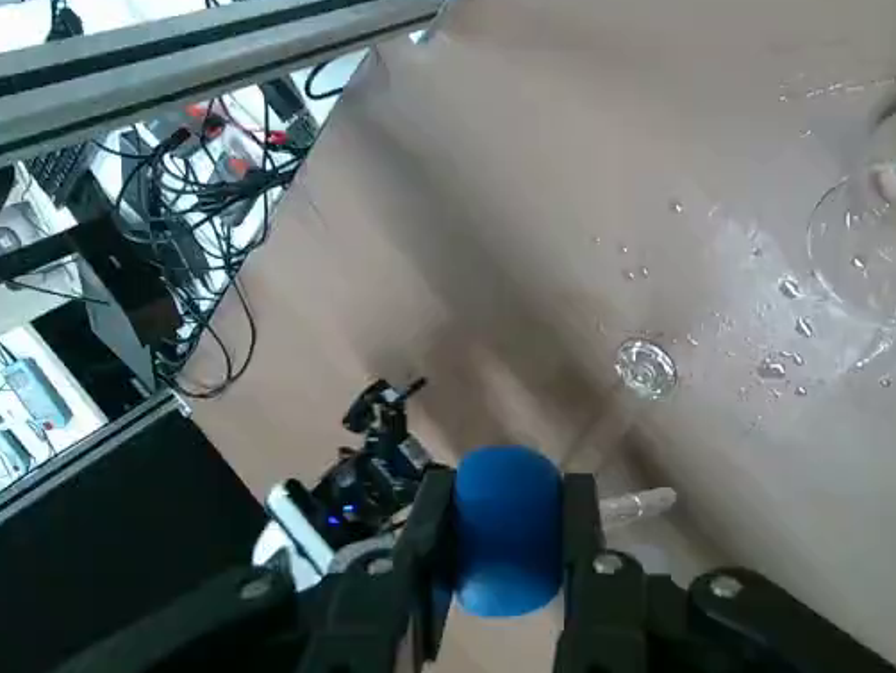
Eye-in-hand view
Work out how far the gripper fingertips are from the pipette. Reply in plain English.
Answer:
Distance from the fingertips to the pipette: 2.6 centimetres.
